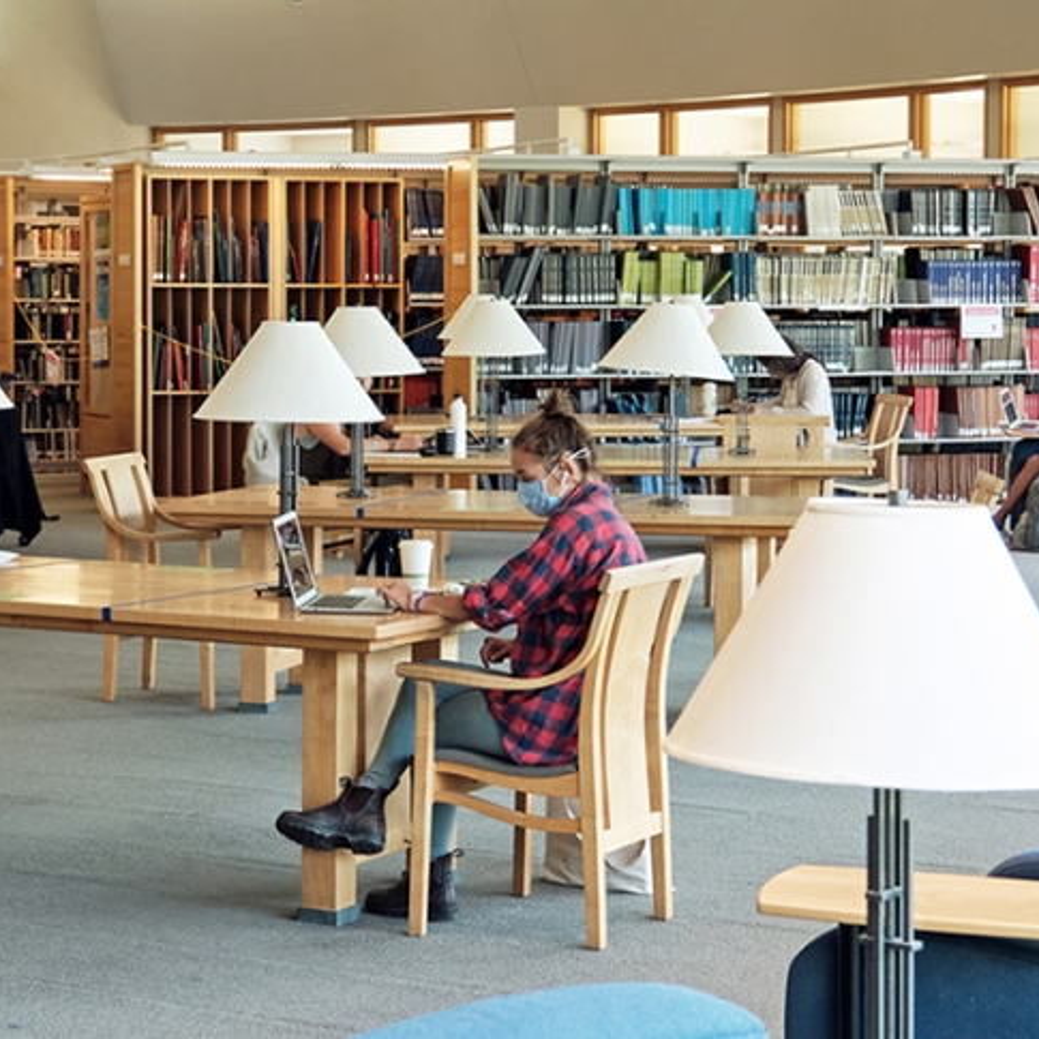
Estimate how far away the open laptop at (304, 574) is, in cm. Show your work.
Endpoints: (276, 517), (378, 614)
True size ≈ 32.4 cm
Size in the image = √((378 - 276)² + (614 - 517)²) = 141 px
Focal length ≈ 2140 px
Depth = focal length · true size / size in the image = 2140 · 32.4 / 141 = 491.7 cm
